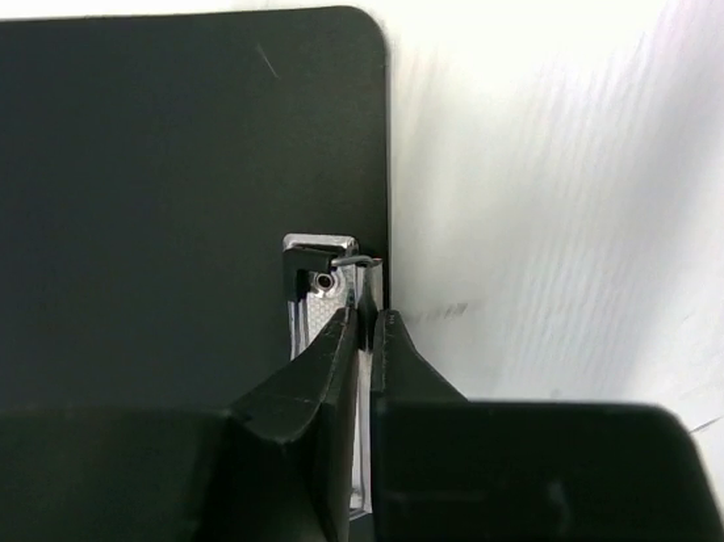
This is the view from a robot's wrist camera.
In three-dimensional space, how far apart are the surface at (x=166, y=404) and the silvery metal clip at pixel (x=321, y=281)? 7.9cm
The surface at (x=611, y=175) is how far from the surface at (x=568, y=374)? 6.0cm
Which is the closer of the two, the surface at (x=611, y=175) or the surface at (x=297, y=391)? The surface at (x=297, y=391)
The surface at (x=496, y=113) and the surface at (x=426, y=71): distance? 2.1cm
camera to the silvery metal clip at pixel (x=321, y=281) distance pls 14.8cm
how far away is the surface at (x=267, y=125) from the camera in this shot 14.3cm
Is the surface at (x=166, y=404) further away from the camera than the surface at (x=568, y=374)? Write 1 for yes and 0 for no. 1
